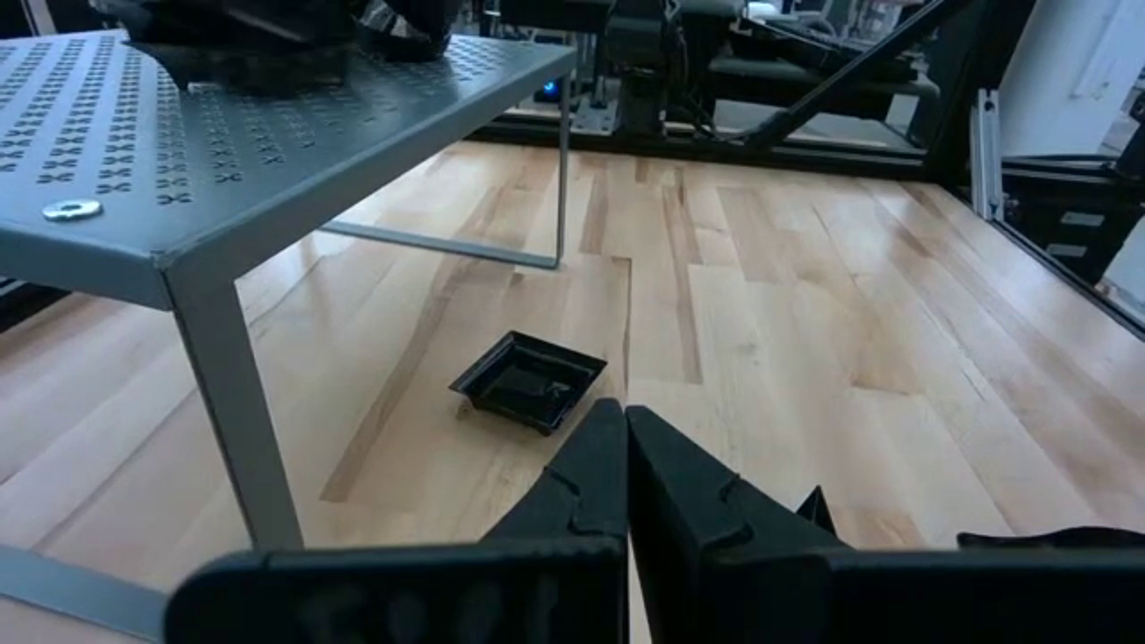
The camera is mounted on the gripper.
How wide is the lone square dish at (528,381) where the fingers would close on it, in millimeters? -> The estimated width of the lone square dish at (528,381) is 63mm.
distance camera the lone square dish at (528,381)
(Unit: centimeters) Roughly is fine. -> Relative to the camera, the lone square dish at (528,381) sits at a depth of 32cm.
